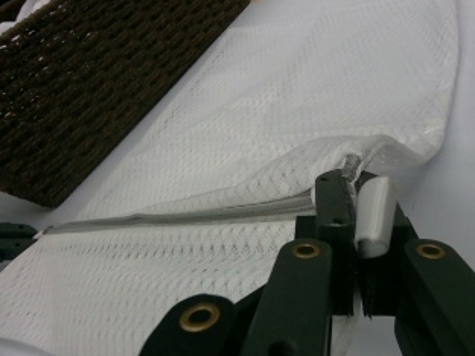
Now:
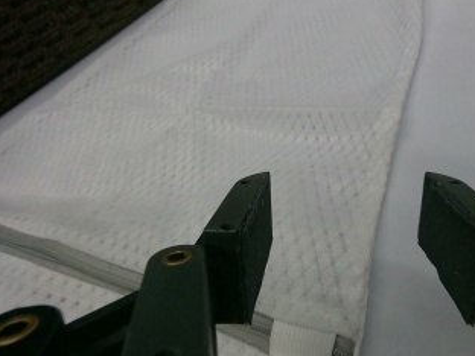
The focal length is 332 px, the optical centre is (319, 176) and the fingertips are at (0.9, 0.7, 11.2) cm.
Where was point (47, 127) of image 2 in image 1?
[141, 166]
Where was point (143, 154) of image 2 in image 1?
[221, 183]
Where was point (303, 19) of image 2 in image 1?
[344, 41]
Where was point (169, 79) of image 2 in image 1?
[233, 114]
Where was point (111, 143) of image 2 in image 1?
[193, 176]
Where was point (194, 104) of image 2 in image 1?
[258, 134]
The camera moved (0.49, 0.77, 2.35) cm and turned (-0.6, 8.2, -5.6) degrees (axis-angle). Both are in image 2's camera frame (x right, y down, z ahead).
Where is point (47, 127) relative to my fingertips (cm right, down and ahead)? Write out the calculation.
Match in image 1: (141, 166)
Lens distortion: small
With the camera's turn undone = (141, 166) rotated by (0.6, -8.2, 5.6) degrees = (76, 140)
Shift in x = 76 - 47 = 29 px
Pixels from centre = 76 - 319 = -243 px
Depth = (focal length · move right - pixels from centre · move ahead) / shift = (332 · 0.49 - (-243) · 2.35) / 29 = (162.68 - (-571.05)) / 29 = 733.73 / 29 = 25.3 cm
Right of the camera ≈ -20.9 cm
Down from the camera ≈ -3.8 cm
Offset = (right, down, depth) - fingertips = (-20.9, -3.8, 25.3) - (0.9, 0.7, 11.2) = (-21.8, -4.5, 14.1) cm
Between the fingers? no
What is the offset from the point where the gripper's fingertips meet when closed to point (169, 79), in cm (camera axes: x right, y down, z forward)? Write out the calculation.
Match in image 1: (233, 114)
Lens distortion: small
With the camera's turn undone = (233, 114) rotated by (0.6, -8.2, 5.6) degrees = (187, 96)
Shift in x = 187 - 169 = 18 px
Pixels from centre = 187 - 319 = -132 px
Depth = (focal length · move right - pixels from centre · move ahead) / shift = (332 · 0.49 - (-132) · 2.35) / 18 = (162.68 - (-310.2)) / 18 = 472.88 / 18 = 26.3 cm
Right of the camera = (x - centre x) · depth / focal length = (169 - 319) · 26.3 / 332 = -11.9 cm
Down from the camera = (y - centre y) · depth / focal length = (79 - 176) · 26.3 / 332 = -7.7 cm
Offset = (right, down, depth) - fingertips = (-11.9, -7.7, 26.3) - (0.9, 0.7, 11.2) = (-12.8, -8.4, 15.1) cm
Between the fingers? no
